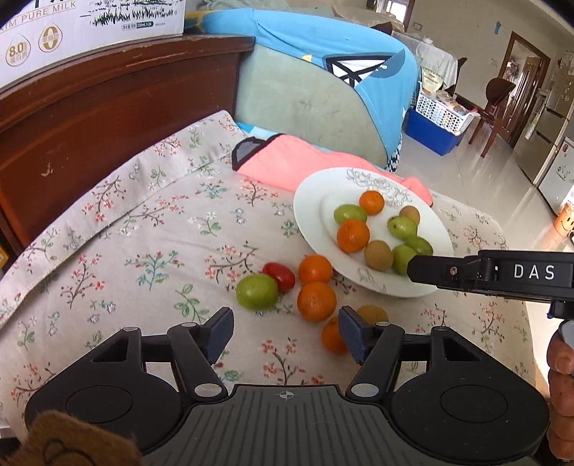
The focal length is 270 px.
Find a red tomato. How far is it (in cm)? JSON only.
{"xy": [279, 275], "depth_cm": 22.3}
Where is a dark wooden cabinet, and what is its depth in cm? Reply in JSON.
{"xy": [108, 108], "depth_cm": 21.8}
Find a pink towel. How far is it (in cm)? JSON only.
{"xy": [287, 161], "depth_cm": 34.6}
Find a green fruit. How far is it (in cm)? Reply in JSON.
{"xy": [257, 291], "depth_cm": 19.9}
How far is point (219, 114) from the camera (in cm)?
41.1
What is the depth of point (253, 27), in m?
0.368
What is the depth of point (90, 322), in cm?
17.5
